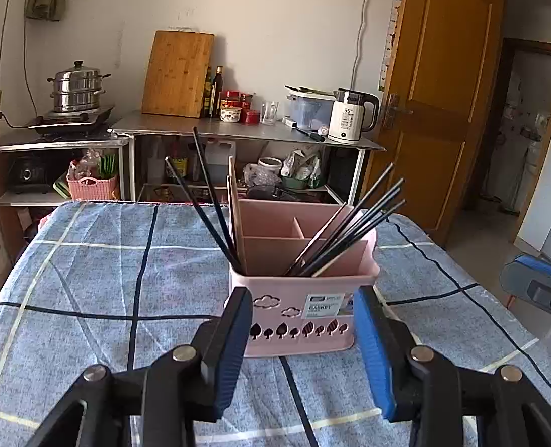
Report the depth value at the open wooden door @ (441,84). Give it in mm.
Roughly 1362mm
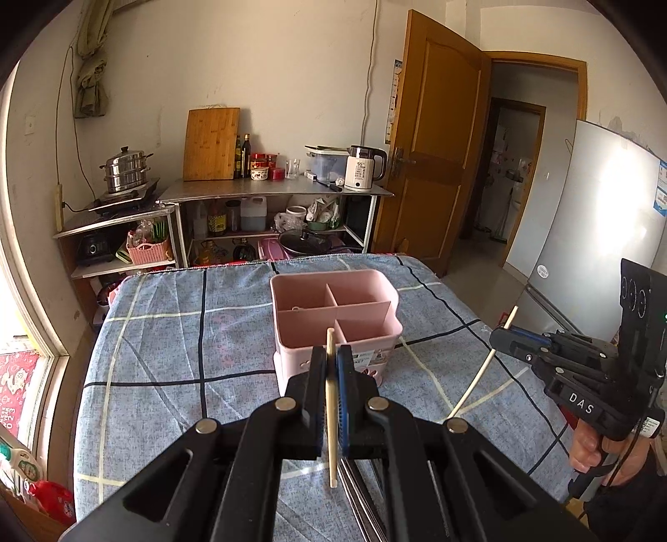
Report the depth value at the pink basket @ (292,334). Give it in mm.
Roughly 296mm
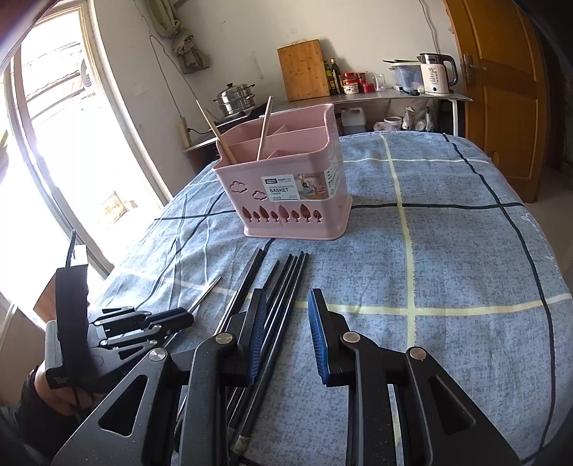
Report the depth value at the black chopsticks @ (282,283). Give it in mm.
Roughly 229mm
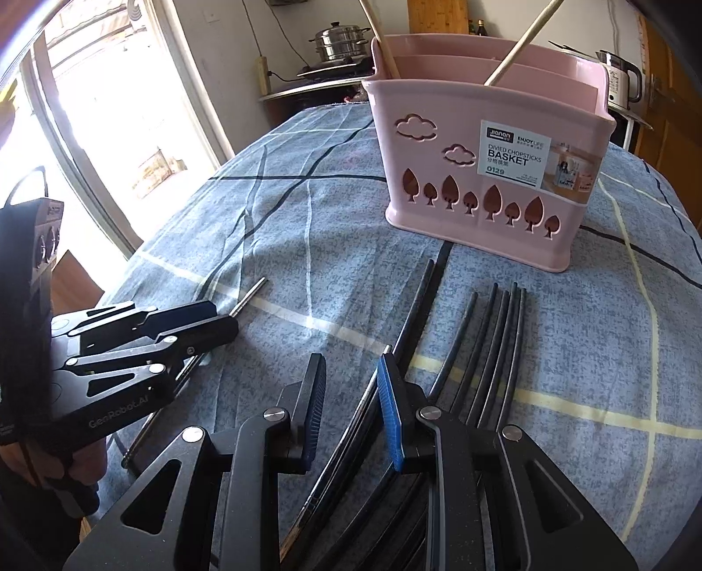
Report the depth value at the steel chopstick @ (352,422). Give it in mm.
Roughly 119mm
